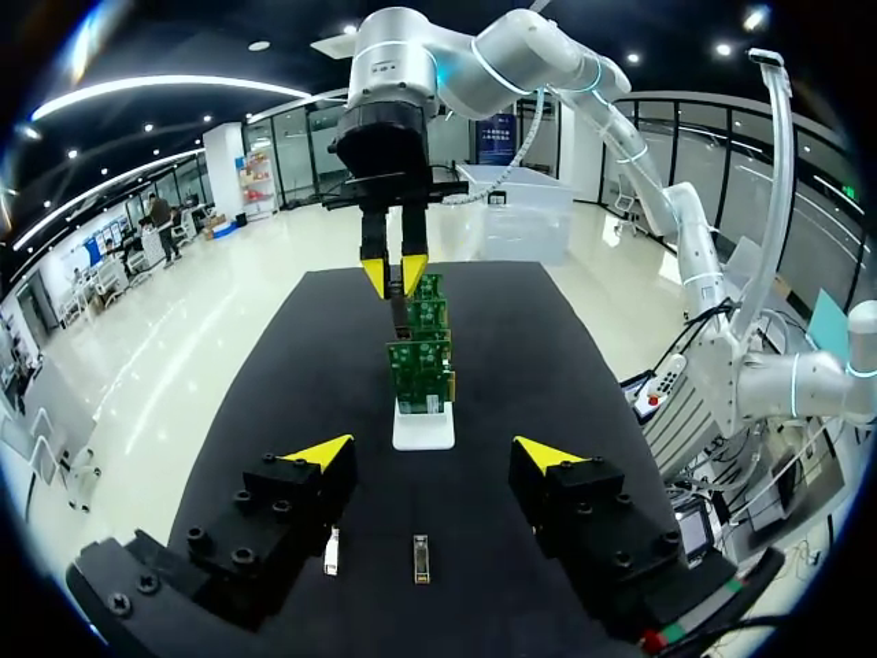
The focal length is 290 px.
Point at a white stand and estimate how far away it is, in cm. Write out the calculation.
Position in the image: (415, 431)
Opposite edges: (393, 426), (452, 426)
Size in the image = 452 - 393 = 59 px
Actual size ≈ 7.9 cm
Distance = focal length * actual size / size in the image = 290 * 7.9 / 59 = 38.8 cm
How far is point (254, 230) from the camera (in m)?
4.180
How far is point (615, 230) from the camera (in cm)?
373.4
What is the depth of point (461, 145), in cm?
441.8
